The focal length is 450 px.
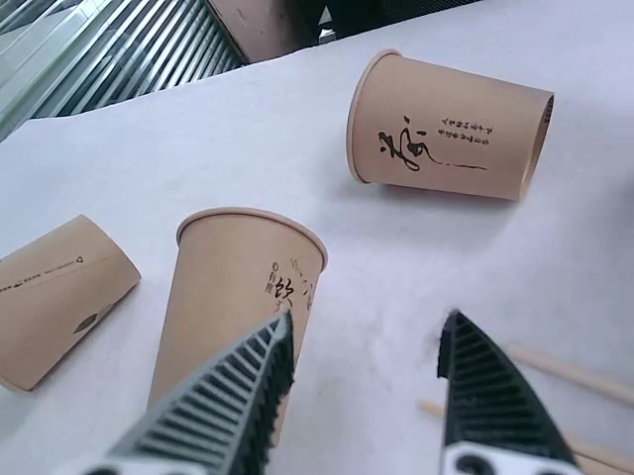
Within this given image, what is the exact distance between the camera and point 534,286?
20.0 centimetres

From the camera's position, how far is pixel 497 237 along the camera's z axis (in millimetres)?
225

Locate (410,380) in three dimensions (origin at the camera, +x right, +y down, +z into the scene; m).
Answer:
(0.040, 0.060, 0.192)

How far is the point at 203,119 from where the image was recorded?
0.45 metres

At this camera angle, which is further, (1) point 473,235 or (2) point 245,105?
(2) point 245,105

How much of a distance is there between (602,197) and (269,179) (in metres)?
0.21

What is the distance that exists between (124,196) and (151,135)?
0.09 metres

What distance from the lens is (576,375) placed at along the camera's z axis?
16.9 centimetres

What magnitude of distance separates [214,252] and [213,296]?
0.057ft

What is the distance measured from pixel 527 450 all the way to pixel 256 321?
0.353 ft

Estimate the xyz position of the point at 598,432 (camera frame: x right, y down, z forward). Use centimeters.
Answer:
(10.1, 6.9, 16.0)

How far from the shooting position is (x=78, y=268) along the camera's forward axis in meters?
0.25

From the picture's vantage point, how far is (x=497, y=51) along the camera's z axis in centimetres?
35.2

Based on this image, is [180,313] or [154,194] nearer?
[180,313]

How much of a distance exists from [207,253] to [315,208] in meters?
0.12

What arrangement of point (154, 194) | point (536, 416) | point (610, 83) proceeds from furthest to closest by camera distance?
point (154, 194) > point (610, 83) > point (536, 416)

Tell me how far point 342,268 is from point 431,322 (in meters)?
0.06

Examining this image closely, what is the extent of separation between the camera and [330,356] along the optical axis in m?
0.21

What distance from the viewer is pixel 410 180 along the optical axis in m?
0.24

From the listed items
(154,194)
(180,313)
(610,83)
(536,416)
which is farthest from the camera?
(154,194)

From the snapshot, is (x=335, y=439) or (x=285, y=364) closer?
(x=285, y=364)

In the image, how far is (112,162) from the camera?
0.45 m

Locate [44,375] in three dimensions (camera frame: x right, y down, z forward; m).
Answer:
(-0.155, 0.077, 0.254)
